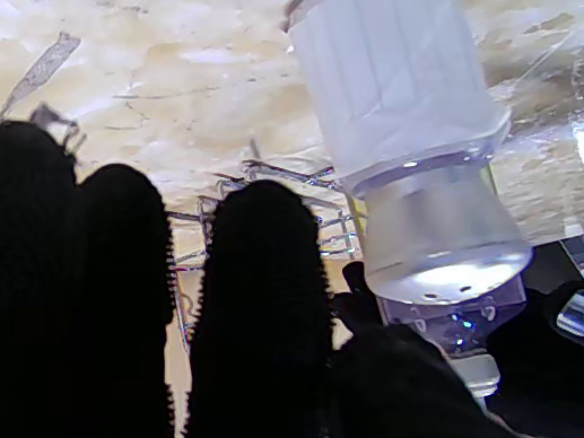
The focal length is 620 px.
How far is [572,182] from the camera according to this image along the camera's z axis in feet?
1.949

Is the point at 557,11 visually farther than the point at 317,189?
No

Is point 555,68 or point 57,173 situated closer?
point 57,173

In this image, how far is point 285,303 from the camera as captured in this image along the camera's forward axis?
0.328 ft

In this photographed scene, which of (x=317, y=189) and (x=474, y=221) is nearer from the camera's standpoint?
(x=474, y=221)

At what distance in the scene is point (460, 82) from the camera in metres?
0.175

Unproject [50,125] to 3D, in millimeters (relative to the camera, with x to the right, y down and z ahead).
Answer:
(-92, -37, 228)

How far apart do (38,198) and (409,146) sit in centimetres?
11.2

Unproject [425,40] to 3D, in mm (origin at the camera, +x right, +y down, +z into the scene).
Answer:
(31, -44, 176)

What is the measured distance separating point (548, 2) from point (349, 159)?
11.3cm

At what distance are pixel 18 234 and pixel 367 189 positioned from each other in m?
0.119

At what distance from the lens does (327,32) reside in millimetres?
184

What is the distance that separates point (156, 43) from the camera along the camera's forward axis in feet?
0.640

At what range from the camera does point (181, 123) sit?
26.0cm

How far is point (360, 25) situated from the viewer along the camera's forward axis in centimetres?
17.8

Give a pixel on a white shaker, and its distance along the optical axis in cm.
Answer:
(408, 121), 17.0 cm

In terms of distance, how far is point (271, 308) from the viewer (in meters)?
0.099

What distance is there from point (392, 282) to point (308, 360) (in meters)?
0.072
